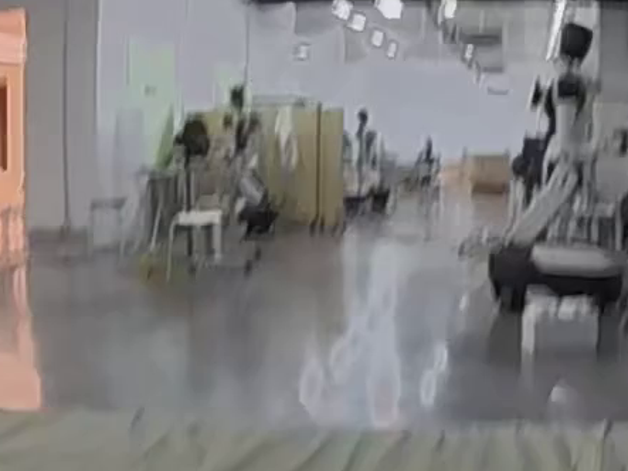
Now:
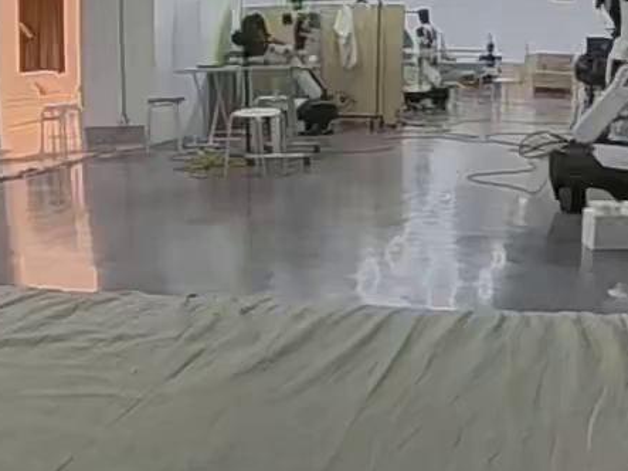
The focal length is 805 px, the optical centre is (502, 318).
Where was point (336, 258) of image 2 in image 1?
[280, 364]
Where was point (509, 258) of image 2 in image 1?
[451, 360]
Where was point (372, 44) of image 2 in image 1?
[311, 147]
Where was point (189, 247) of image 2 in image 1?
[133, 352]
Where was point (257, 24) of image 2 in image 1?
[198, 128]
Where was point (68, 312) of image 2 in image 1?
[17, 431]
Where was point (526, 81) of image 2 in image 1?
[464, 181]
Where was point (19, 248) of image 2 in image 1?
out of view
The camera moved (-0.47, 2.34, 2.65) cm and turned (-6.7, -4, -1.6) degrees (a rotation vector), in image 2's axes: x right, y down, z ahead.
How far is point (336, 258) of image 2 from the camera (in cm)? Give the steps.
Same point in image 1: (280, 364)
Lens distortion: small
Corrected for the turn = (280, 364) rotated by (6.7, 4, 1.6) degrees = (339, 264)
Disparity in y = 264 - 258 = 6 px, too small to triangulate
Depth by eye ≈ 341.2 cm
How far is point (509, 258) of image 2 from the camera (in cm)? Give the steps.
Same point in image 1: (451, 360)
Lens distortion: small
Corrected for the turn = (451, 360) rotated by (6.7, 4, 1.6) degrees = (507, 265)
Disparity in y = 265 - 258 = 7 px, too small to triangulate
Depth by eye ≈ 340.7 cm
